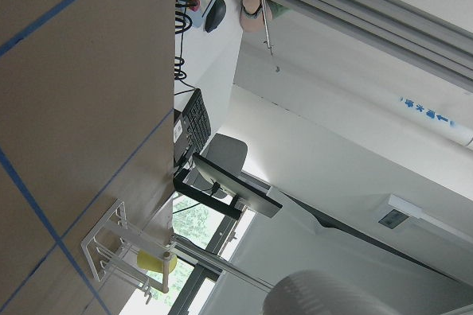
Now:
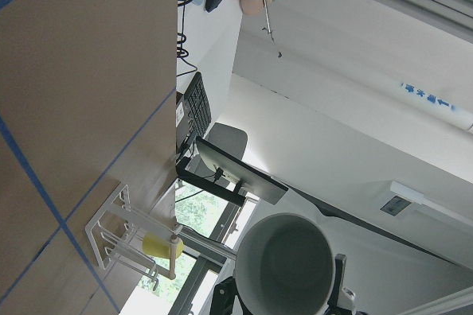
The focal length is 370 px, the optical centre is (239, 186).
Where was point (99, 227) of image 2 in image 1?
[95, 242]
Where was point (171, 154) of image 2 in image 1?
[169, 170]
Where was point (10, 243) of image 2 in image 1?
[7, 261]
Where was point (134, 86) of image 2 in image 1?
[131, 110]
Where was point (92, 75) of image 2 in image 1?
[90, 104]
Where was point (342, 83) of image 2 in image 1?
[342, 97]
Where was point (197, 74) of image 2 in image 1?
[197, 90]
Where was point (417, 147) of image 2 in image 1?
[416, 162]
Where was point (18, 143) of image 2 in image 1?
[17, 171]
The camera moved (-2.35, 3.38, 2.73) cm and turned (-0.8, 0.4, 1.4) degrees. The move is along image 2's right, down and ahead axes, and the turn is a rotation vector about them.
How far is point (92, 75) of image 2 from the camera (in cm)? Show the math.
Same point in image 1: (90, 104)
Lens distortion: small
With the camera's turn undone = (90, 104) rotated by (0.8, -0.4, -1.4) degrees = (84, 102)
Shift in y = 102 − 75 = 27 px
Pixels from centre = 102 − 186 = -84 px
Depth = (focal length × move down − pixels from centre × move ahead) / shift = (370 × 3.38 − (-84) × 2.73) / 27 = (1250.6 − (-229.32)) / 27 = 1479.92 / 27 = 54.8 cm
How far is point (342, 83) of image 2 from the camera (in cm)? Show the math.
Same point in image 1: (342, 97)
Lens distortion: small
With the camera's turn undone = (342, 97) rotated by (0.8, -0.4, -1.4) degrees = (337, 89)
Shift in y = 89 − 83 = 6 px, too small to triangulate
Depth by eye ≈ 253.1 cm
